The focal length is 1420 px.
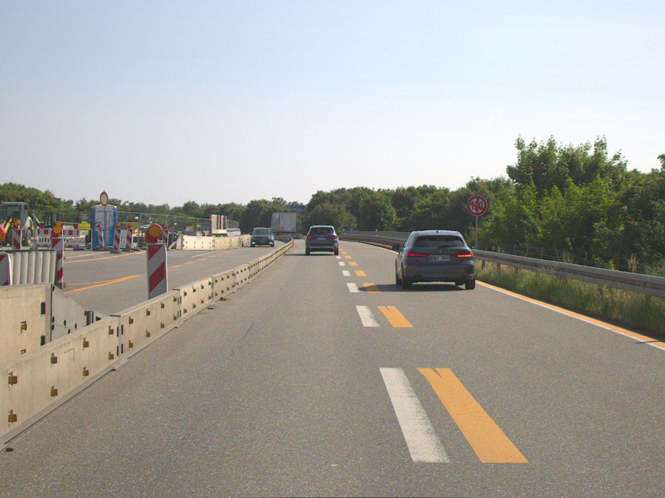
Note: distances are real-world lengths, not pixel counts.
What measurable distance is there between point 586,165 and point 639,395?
2231 inches

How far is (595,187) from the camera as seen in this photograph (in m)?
57.1

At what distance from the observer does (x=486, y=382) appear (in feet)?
45.9

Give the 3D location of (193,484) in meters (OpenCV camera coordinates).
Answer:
(-0.83, 1.40, 8.49)

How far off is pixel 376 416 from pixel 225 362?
4.46 m

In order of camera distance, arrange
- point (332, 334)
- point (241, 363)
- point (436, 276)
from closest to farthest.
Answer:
point (241, 363) < point (332, 334) < point (436, 276)

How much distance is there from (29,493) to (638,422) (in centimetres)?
515

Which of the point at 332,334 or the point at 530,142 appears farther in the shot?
the point at 530,142

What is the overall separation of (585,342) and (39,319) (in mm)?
7637

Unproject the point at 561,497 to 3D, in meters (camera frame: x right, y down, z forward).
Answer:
(1.30, 1.40, 8.04)

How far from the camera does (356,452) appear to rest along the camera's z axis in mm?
9573

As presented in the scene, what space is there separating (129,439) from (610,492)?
3564 mm

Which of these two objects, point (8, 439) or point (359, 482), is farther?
point (8, 439)

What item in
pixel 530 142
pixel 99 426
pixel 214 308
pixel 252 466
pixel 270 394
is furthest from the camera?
pixel 530 142

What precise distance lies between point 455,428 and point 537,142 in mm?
60587

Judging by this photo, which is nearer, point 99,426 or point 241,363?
point 99,426

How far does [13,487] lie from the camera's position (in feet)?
27.3

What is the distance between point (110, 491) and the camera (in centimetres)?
824

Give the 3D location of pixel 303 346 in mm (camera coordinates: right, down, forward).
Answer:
(-365, 1204, 17688)

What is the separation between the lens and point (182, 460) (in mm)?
9382

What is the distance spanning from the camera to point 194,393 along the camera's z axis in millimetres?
12829

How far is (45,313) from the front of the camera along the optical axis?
47.8ft

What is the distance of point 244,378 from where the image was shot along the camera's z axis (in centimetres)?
1412
